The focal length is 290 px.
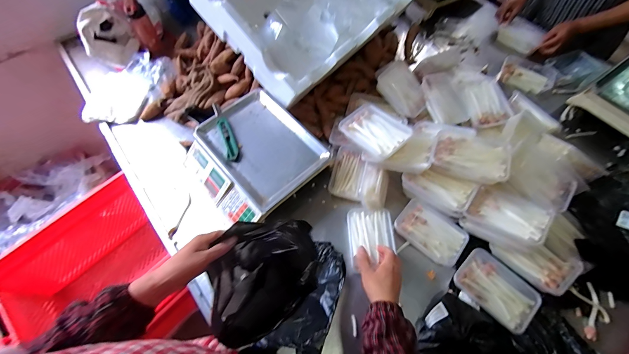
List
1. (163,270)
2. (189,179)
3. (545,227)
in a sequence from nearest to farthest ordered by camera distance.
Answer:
(163,270)
(545,227)
(189,179)

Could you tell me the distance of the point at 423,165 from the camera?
673mm

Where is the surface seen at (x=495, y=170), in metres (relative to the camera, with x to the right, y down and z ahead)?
(0.401, -0.014, 0.637)

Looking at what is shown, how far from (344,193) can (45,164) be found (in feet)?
4.452

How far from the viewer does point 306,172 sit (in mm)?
747

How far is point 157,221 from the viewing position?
0.777m

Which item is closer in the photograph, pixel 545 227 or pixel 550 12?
pixel 545 227

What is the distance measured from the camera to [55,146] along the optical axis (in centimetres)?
131.4

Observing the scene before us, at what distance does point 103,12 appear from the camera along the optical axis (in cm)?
93.0

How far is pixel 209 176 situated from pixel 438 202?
60.8cm

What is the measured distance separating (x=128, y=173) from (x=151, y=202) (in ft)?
0.387

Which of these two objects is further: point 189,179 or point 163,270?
point 189,179

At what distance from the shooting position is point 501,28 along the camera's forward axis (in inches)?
42.68

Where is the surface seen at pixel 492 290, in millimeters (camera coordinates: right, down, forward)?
(396, 253, 639)

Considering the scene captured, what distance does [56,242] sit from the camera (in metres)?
1.019

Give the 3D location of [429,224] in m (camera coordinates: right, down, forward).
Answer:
(0.290, 0.121, 0.726)

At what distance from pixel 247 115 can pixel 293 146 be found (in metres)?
0.178

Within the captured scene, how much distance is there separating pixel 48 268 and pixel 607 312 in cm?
165.3

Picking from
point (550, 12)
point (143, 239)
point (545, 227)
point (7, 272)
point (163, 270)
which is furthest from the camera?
point (143, 239)

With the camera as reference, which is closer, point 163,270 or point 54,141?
point 163,270

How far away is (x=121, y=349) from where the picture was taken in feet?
0.956

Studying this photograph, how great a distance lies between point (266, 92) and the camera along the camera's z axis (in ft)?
2.893

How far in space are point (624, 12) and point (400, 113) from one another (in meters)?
0.782
